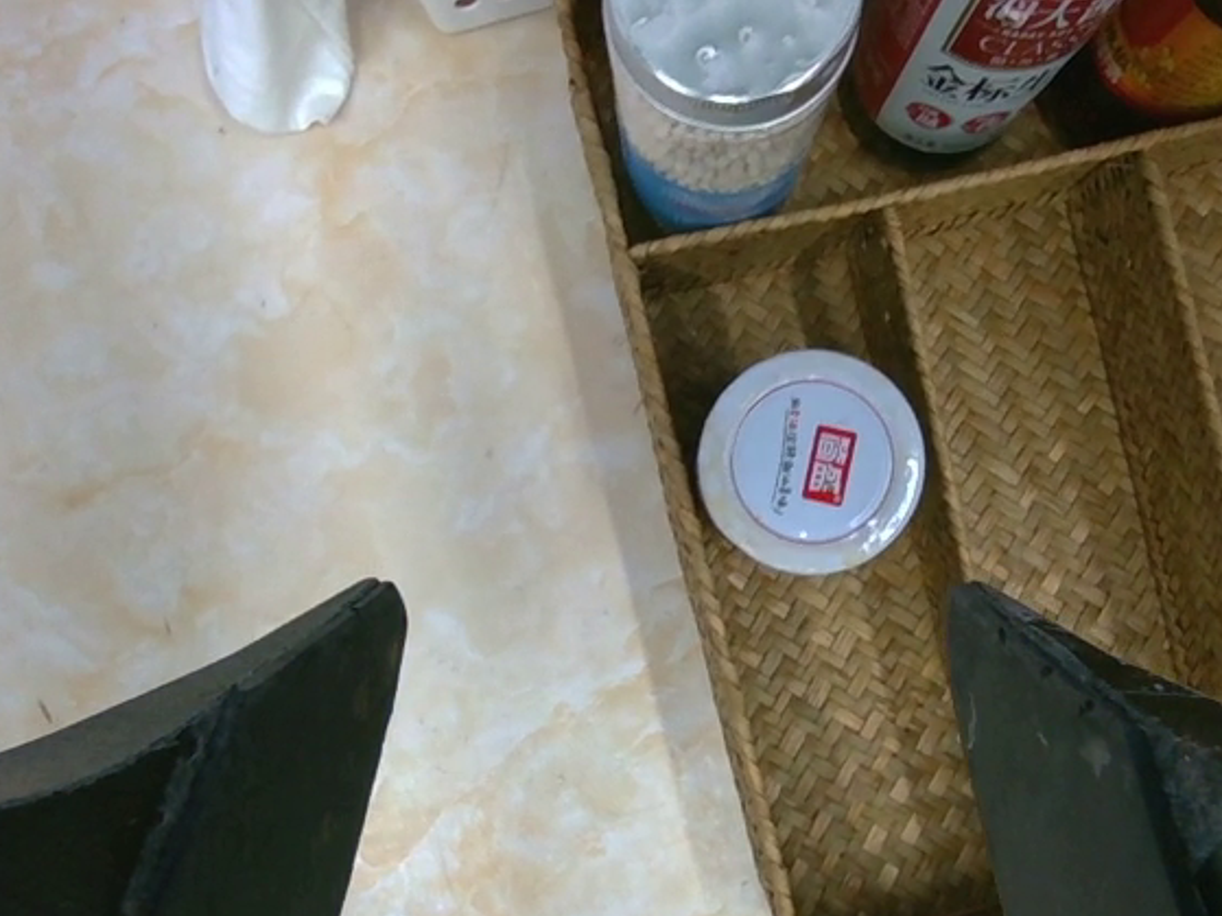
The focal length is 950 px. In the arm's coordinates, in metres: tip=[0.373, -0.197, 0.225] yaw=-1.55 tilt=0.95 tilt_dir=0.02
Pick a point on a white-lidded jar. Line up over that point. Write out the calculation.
White-lidded jar: pixel (812, 447)
Spot straight below the gripper: (668, 575)
Error right in the image ≈ 0.039 m
Error up in the image ≈ 0.037 m
Image right, in the arm's axes = (cos(yaw), sin(yaw)) = (cos(-1.55), sin(-1.55)) = (0.021, -1.000)
Image up, in the arm's axes = (-sin(yaw), cos(yaw)) = (1.000, 0.021)
Move = error right × image right + error up × image up = 0.039 × (0.021, -1.000) + 0.037 × (1.000, 0.021) = (0.038, -0.038) m
New position = tip + move = (0.373, -0.197) + (0.038, -0.038) = (0.411, -0.235) m
Distance to move = √(0.038² + (-0.038)²) = 0.054 m
Lined up before the move (within 0.02 m)? 0.054 ≥ 0.02, so no
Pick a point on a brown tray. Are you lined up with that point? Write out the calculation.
Brown tray: pixel (1153, 311)
Spot straight below the gripper: (668, 575)
Error right in the image ≈ 0.161 m
Error up in the image ≈ 0.089 m
Image right, in the arm's axes = (cos(yaw), sin(yaw)) = (cos(-1.55), sin(-1.55)) = (0.021, -1.000)
Image up, in the arm's axes = (-sin(yaw), cos(yaw)) = (1.000, 0.021)
Move = error right × image right + error up × image up = 0.161 × (0.021, -1.000) + 0.089 × (1.000, 0.021) = (0.092, -0.159) m
New position = tip + move = (0.373, -0.197) + (0.092, -0.159) = (0.465, -0.356) m
Distance to move = √(0.092² + (-0.159)²) = 0.184 m
Lined up (within 0.02 m)? 0.184 ≥ 0.02, so no
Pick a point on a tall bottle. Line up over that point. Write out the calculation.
Tall bottle: pixel (978, 22)
Spot straight below the gripper: (668, 575)
Error right in the image ≈ 0.080 m
Error up in the image ≈ 0.145 m
Image right, in the arm's axes = (cos(yaw), sin(yaw)) = (cos(-1.55), sin(-1.55)) = (0.021, -1.000)
Image up, in the arm's axes = (-sin(yaw), cos(yaw)) = (1.000, 0.021)
Move = error right × image right + error up × image up = 0.080 × (0.021, -1.000) + 0.145 × (1.000, 0.021) = (0.147, -0.077) m
New position = tip + move = (0.373, -0.197) + (0.147, -0.077) = (0.520, -0.274) m
Distance to move = √(0.147² + (-0.077)²) = 0.166 m
Lined up before the move (within 0.02 m)? 0.166 ≥ 0.02, so no
